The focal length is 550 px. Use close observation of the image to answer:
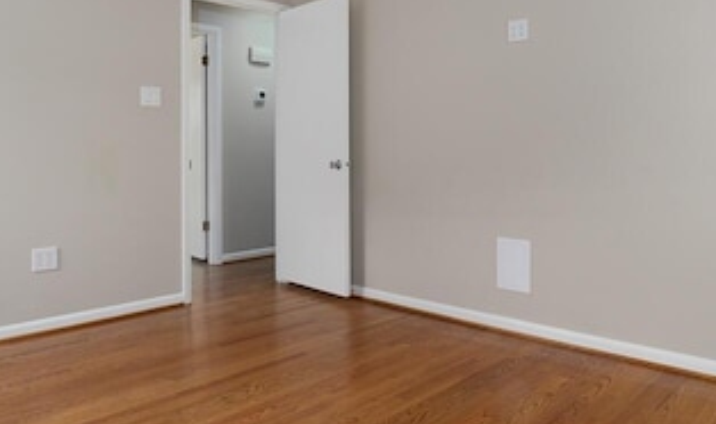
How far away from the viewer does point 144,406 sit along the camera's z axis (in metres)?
2.31

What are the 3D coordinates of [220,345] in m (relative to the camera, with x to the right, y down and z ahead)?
(-0.71, 0.68, 3.02)

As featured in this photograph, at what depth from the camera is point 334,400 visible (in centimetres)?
231

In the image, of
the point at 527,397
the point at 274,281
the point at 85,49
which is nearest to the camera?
the point at 527,397

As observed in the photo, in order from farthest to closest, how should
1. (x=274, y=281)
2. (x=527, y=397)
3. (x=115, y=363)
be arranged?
(x=274, y=281) > (x=115, y=363) > (x=527, y=397)

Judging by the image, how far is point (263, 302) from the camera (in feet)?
12.7

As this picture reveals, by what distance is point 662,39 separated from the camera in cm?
242

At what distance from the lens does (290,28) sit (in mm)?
4071

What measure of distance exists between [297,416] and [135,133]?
2222 mm

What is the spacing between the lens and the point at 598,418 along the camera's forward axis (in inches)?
82.1

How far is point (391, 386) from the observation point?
244 centimetres

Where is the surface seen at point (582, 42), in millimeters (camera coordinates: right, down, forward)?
(1150, -873, 2692)

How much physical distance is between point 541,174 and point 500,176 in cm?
26

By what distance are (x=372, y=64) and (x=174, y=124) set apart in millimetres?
1390

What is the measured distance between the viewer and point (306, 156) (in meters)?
4.05

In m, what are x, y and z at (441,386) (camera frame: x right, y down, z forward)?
(0.37, 0.74, 2.43)

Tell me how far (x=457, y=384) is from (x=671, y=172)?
1370 mm

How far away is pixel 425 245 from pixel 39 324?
2.26 metres

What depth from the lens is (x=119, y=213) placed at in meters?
3.55

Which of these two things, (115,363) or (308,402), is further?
(115,363)

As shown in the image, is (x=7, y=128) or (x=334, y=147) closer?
(x=7, y=128)

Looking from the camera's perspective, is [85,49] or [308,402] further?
[85,49]

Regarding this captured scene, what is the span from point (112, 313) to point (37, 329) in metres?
0.40
